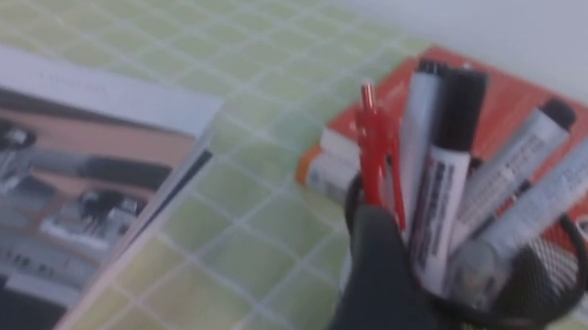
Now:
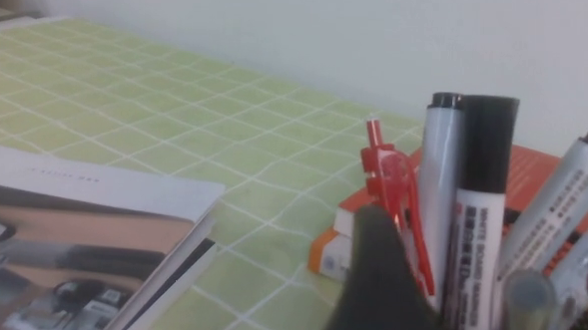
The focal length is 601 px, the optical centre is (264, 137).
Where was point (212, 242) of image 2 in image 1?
[210, 154]
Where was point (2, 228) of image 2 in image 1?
[23, 135]
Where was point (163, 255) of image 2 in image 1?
[171, 169]
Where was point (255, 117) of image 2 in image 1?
[246, 19]
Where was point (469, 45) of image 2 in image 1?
out of view
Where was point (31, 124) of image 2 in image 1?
[27, 16]
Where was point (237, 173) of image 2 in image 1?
[230, 81]
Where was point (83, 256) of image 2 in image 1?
[100, 167]
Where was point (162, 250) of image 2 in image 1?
[170, 164]
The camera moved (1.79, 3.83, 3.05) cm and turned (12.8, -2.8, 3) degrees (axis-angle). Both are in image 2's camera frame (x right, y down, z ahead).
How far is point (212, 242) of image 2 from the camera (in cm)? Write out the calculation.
In image 1: (210, 154)
Lens distortion: small
With the camera's turn undone = (210, 154) rotated by (-12.8, 2.8, -3) degrees = (243, 293)
Disparity in y = 293 − 242 = 51 px
Pixels from centre = 293 − 137 = 156 px
Depth = (focal length × move down − pixels from centre × move ahead) / disparity = (601 × 3.83 − 156 × 3.05) / 51 = (2301.83 − 475.8) / 51 = 1826.03 / 51 = 35.8 cm
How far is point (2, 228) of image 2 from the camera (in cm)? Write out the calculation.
In image 1: (23, 135)
Lens distortion: small
With the camera's turn undone = (23, 135) rotated by (-12.8, 2.8, -3) degrees = (54, 282)
Disparity in y = 282 − 228 = 54 px
Pixels from centre = 282 − 137 = 145 px
Depth = (focal length × move down − pixels from centre × move ahead) / disparity = (601 × 3.83 − 145 × 3.05) / 54 = (2301.83 − 442.25) / 54 = 1859.58 / 54 = 34.4 cm
